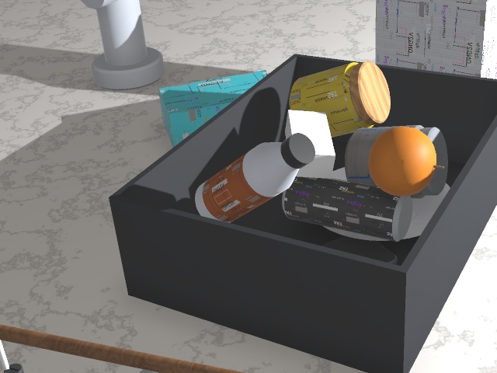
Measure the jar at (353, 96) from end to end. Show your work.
Physical span: about 10.3 cm
Edges: (306, 111), (387, 87)
Span in pixels = sqrt((387 - 306)^2 + (111 - 87)^2) = 84 px
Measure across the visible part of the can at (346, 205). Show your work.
Physical span: about 5.2 cm
Edges: (341, 229), (352, 182)
Span in pixels = sqrt((352 - 341)^2 + (229 - 182)^2) = 48 px
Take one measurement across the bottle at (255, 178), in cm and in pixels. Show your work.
Physical span: about 4.8 cm
Edges: (241, 157), (269, 199)
Span in pixels = sqrt((269 - 241)^2 + (199 - 157)^2) = 50 px
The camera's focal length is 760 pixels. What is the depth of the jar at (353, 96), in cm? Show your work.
Distance = focal length * physical span / span in pixels = 760 * 10.3 / 84 = 93.2 cm
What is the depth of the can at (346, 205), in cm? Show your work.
Distance = focal length * physical span / span in pixels = 760 * 5.2 / 48 = 82.3 cm
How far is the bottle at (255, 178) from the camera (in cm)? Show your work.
Distance = focal length * physical span / span in pixels = 760 * 4.8 / 50 = 73.0 cm
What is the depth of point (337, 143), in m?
1.051
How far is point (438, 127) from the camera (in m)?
0.969
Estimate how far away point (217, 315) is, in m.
0.744
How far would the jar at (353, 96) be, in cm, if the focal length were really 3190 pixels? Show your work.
Distance = focal length * physical span / span in pixels = 3190 * 10.3 / 84 = 391.2 cm
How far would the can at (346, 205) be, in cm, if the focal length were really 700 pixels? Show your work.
Distance = focal length * physical span / span in pixels = 700 * 5.2 / 48 = 75.8 cm
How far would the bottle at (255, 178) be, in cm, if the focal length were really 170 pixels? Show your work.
Distance = focal length * physical span / span in pixels = 170 * 4.8 / 50 = 16.3 cm
